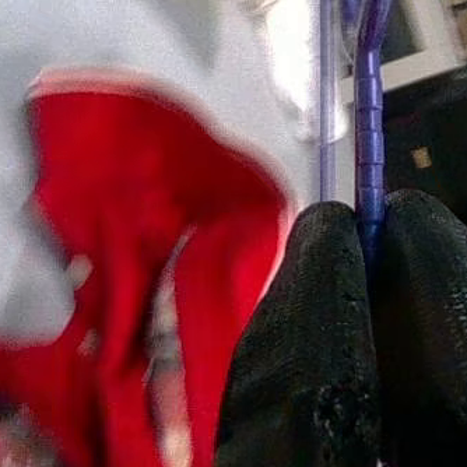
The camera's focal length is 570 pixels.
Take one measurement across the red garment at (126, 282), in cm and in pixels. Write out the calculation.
True size ≈ 15.4 cm
Edge pixels: (33, 423), (220, 144)
Size in the image = √((220 − 33)² + (423 − 144)²) = 336 px
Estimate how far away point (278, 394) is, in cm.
5.8
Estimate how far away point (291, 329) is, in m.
0.06
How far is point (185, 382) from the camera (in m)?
0.25
